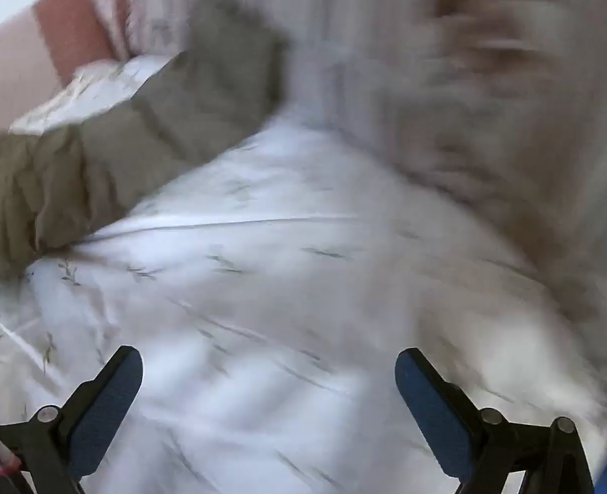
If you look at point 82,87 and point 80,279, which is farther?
point 82,87

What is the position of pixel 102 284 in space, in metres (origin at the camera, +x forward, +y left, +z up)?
(0.166, 0.128, -0.023)

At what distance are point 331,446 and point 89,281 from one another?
0.175 metres

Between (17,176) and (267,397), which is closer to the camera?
(267,397)

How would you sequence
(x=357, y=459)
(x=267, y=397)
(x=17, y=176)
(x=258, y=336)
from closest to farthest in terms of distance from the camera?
(x=357, y=459)
(x=267, y=397)
(x=258, y=336)
(x=17, y=176)

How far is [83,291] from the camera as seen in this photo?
6.39 inches

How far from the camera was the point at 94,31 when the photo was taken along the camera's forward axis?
350mm

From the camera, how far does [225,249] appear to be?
0.606ft

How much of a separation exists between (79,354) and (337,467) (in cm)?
14.9

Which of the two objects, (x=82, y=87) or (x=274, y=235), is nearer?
(x=274, y=235)

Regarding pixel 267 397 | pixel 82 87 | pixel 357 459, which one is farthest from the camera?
pixel 82 87

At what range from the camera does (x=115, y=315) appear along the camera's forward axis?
15.4 cm

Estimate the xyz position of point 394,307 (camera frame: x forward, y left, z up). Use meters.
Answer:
(0.160, -0.049, -0.032)

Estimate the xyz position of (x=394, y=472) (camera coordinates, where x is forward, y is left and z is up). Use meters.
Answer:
(0.103, -0.042, -0.095)

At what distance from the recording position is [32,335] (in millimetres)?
136

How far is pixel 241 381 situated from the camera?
134 millimetres

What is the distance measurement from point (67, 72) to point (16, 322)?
440 mm

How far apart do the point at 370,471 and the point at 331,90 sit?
254 mm

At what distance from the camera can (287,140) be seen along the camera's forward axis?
0.808 ft

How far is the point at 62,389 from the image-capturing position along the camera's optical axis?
117 mm

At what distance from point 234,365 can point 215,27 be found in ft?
0.926

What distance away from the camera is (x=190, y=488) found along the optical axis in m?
0.098

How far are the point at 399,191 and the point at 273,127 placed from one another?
120 millimetres
